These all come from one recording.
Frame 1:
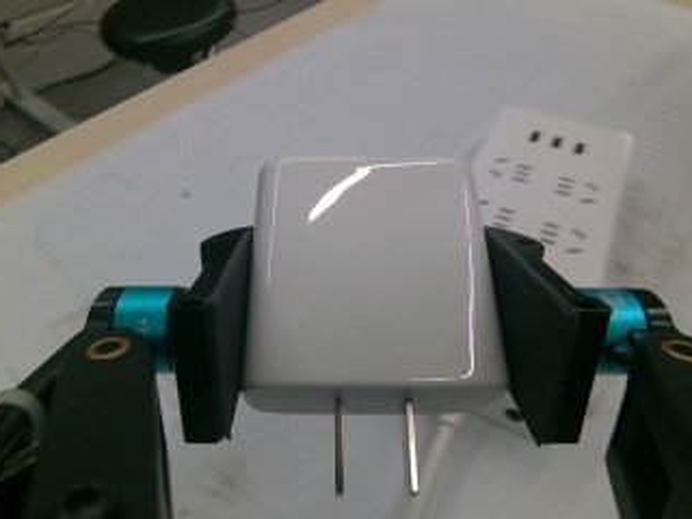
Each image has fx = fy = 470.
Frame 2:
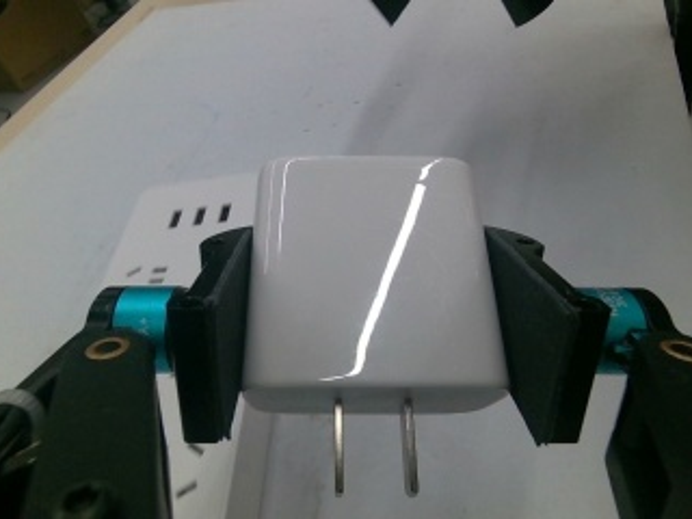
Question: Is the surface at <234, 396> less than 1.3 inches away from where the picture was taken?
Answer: no

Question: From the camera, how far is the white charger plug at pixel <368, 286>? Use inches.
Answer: Maybe 3.7 inches.

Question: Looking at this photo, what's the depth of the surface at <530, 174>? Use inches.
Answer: The surface at <530, 174> sits about 10.2 inches away.

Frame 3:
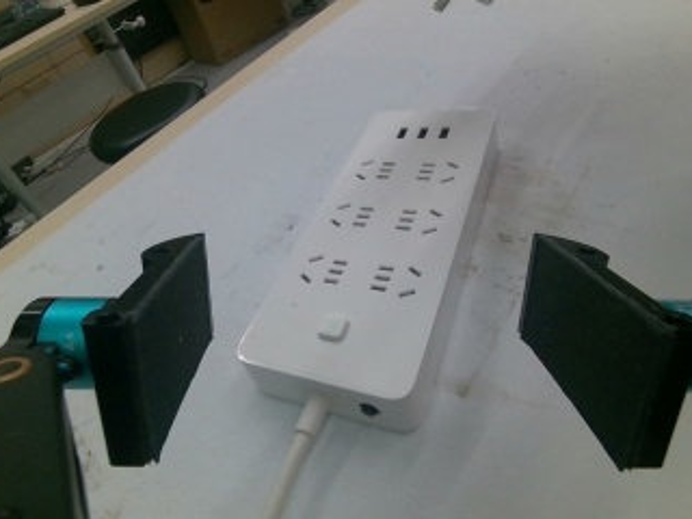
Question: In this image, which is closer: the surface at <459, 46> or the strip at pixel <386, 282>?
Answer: The strip at pixel <386, 282> is the nearer one.

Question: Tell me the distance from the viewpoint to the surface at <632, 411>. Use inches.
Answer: Maybe 3.0 inches.

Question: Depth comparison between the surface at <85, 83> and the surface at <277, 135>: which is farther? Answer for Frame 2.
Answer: I'd go with the surface at <85, 83>.

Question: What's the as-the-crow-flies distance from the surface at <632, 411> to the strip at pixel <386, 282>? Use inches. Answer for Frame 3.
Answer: Somewhere around 6.1 inches.

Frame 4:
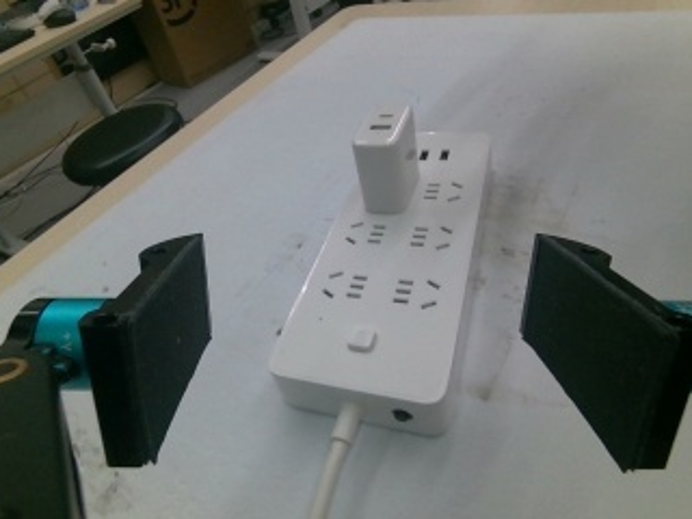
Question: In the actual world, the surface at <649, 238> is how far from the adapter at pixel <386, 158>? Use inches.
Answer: ~6.3 inches

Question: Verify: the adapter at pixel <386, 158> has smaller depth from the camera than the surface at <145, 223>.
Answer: yes

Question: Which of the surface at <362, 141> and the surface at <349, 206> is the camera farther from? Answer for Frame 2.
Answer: The surface at <362, 141>.

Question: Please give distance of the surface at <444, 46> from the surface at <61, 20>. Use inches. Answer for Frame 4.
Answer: It comes to 48.6 inches.

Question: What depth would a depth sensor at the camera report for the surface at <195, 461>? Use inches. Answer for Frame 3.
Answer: Around 8.6 inches.

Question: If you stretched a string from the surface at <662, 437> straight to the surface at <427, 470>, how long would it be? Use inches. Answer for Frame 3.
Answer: Somewhere around 5.2 inches.

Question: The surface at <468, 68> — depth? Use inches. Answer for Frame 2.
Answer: 13.2 inches or so.

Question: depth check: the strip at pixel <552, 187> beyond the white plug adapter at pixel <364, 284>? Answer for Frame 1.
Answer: yes

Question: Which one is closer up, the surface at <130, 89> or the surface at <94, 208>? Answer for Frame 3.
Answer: It looks like the surface at <94, 208> is nearer.

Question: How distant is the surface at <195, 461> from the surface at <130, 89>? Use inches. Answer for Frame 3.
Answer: ~75.1 inches

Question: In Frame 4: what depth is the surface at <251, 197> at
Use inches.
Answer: Approximately 15.3 inches.

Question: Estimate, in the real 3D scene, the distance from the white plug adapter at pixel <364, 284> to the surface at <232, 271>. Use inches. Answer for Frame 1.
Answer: Somewhere around 1.0 inches.

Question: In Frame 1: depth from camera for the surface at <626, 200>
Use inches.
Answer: 12.6 inches, roughly.

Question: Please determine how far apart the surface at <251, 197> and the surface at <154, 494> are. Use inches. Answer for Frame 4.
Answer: It comes to 9.3 inches.

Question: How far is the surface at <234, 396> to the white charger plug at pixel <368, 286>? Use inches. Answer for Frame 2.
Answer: Looks like 1.3 inches.

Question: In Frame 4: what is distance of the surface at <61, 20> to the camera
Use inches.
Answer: I'd estimate 49.6 inches.

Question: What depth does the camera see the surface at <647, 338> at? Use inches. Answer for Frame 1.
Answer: Looks like 2.9 inches.

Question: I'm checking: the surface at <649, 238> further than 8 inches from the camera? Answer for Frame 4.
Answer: yes

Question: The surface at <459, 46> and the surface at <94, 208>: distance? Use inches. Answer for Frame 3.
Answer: I'd say 14.6 inches.

